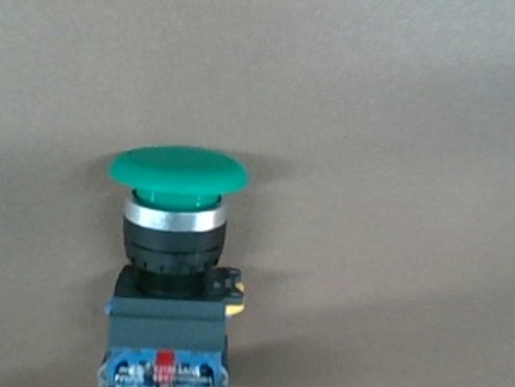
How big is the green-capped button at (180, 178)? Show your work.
Real span: about 3.7 cm
Endpoints: (113, 178), (247, 178)
Span in the image = 247 - 113 = 134 px
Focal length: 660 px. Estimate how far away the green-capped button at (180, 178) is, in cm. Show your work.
Distance = focal length * real span / span in the image = 660 * 3.7 / 134 = 18.2 cm
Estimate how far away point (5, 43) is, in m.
0.193
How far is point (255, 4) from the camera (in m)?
0.198
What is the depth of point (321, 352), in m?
0.219
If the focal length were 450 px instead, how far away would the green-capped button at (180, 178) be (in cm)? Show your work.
Distance = focal length * real span / span in the image = 450 * 3.7 / 134 = 12.4 cm
